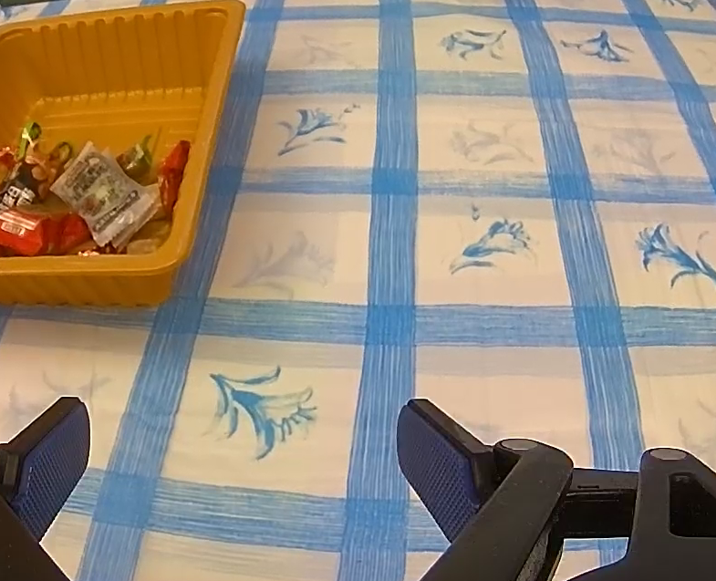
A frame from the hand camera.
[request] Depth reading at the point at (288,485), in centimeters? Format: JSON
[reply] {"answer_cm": 30.9}
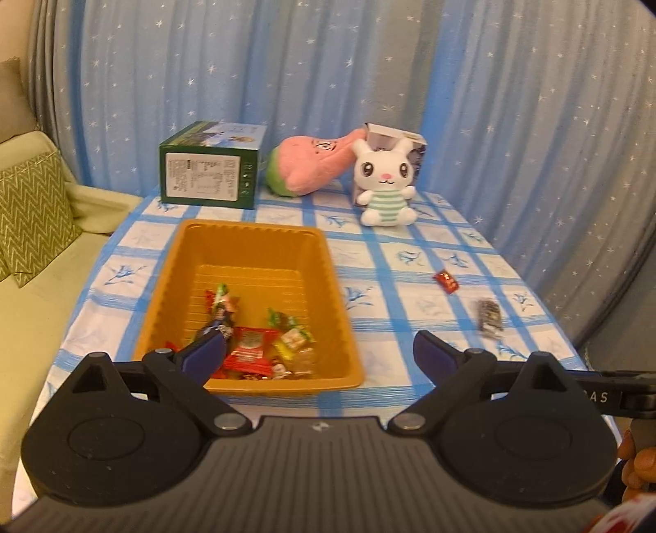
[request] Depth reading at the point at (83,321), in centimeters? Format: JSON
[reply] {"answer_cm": 30.5}
